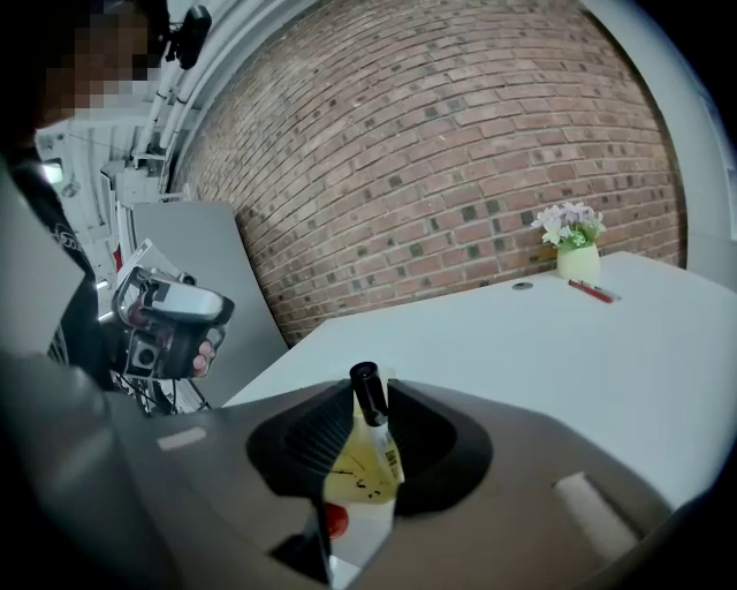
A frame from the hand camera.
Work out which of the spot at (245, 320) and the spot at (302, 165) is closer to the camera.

the spot at (302, 165)

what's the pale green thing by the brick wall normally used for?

Holding flowers

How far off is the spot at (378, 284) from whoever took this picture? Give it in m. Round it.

0.62 m

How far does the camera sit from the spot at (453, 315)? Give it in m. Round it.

0.40 m

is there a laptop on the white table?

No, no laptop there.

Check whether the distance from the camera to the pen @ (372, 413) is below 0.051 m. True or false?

false

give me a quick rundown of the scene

A wide fisheye view shows a white table against a red brick wall, with a vase of pale flowers and a red pen-like item on it. Black gripper fingers are at the bottom around a marker with a black cap. On the left, a person with a pixelated face is holding another handheld device.

